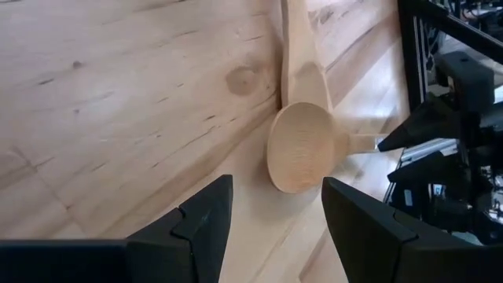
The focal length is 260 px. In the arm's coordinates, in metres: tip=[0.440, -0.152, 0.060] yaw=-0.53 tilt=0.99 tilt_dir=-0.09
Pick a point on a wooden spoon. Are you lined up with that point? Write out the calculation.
Wooden spoon: pixel (304, 89)
Spot straight below the gripper: (210, 180)
Error right in the picture ≈ 0.073 m
Error up in the picture ≈ 0.059 m
Picture right, in the arm's axes = (cos(yaw), sin(yaw)) = (cos(-0.53), sin(-0.53)) = (0.863, -0.506)
Picture up, in the arm's axes = (-sin(yaw), cos(yaw)) = (0.506, 0.863)
Move = error right · picture right + error up · picture up = 0.073 · (0.863, -0.506) + 0.059 · (0.506, 0.863) = (0.093, 0.014) m
New position = tip + move = (0.440, -0.152) + (0.093, 0.014) = (0.533, -0.138) m
Length of the move = √(0.093² + 0.014²) = 0.094 m
Lined up (within 0.02 m)? 0.094 ≥ 0.02, so no
